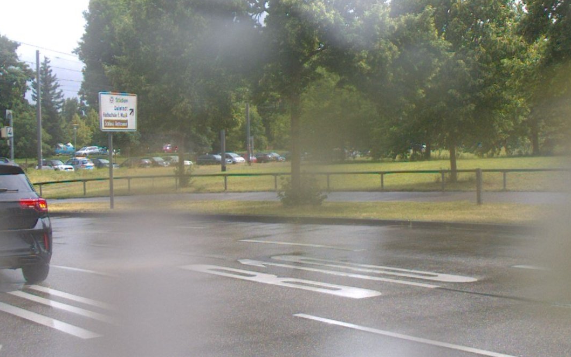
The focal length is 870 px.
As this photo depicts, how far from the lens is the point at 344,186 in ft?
107

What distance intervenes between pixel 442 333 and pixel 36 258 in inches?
196

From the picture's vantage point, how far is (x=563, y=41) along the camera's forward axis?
1713 centimetres

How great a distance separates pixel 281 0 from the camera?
22528mm

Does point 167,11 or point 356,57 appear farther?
point 167,11

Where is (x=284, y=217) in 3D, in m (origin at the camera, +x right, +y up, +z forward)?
(-0.03, -0.92, 21.66)

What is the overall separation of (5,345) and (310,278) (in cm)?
376

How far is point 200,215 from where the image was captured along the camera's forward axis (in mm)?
23475

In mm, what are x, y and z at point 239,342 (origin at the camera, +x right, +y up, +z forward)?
(-380, -1294, 7282)

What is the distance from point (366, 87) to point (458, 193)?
17.2 ft

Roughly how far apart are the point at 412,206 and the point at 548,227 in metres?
6.98

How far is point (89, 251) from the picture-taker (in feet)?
34.2

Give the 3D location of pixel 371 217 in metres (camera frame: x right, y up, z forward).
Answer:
(1.99, -0.85, 20.16)

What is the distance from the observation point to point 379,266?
1205cm

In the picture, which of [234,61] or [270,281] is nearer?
[270,281]

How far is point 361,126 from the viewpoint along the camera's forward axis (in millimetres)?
69822

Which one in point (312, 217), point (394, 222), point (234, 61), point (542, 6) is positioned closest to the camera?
point (542, 6)

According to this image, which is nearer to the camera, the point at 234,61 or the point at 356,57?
the point at 356,57

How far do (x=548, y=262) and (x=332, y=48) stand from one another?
1294 cm

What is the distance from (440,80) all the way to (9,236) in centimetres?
2150

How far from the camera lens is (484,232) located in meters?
17.9

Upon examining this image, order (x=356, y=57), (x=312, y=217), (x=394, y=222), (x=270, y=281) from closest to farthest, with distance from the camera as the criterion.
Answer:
(x=270, y=281) < (x=394, y=222) < (x=312, y=217) < (x=356, y=57)

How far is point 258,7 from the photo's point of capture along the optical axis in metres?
24.4
